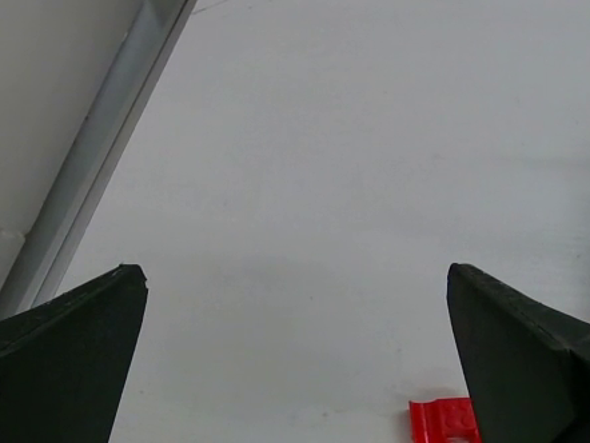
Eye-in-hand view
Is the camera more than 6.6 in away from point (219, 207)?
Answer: Yes.
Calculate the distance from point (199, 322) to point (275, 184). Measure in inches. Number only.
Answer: 4.4
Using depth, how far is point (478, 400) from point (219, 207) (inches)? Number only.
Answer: 11.0
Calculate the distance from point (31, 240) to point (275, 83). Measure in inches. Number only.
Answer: 10.0
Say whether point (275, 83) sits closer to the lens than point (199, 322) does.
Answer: No.
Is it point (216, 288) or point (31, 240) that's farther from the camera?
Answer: point (31, 240)
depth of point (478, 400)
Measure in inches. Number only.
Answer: 4.7
